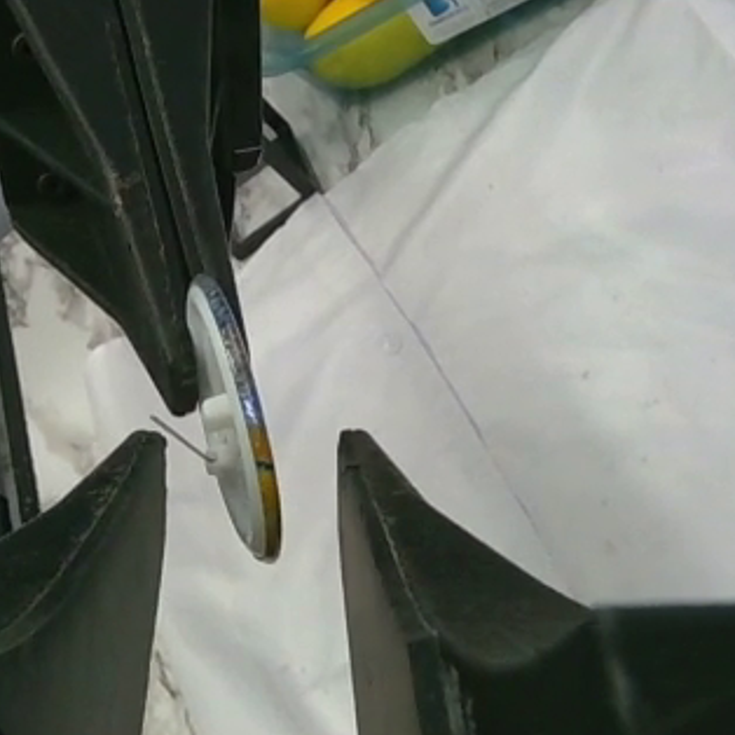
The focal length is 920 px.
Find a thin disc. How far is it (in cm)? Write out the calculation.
Pixel: (242, 464)
Edges: (212, 279), (255, 555)
Size in pixels = √((255 - 212)² + (555 - 279)²) = 279 px
Physical size ≈ 4.3 cm
Depth = focal length × physical size / size in pixels = 920 × 4.3 / 279 = 14.2 cm
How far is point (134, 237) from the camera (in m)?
0.150
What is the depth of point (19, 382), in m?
0.704
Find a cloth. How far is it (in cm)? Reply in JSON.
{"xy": [647, 312], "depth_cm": 43.2}
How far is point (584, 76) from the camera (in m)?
0.501
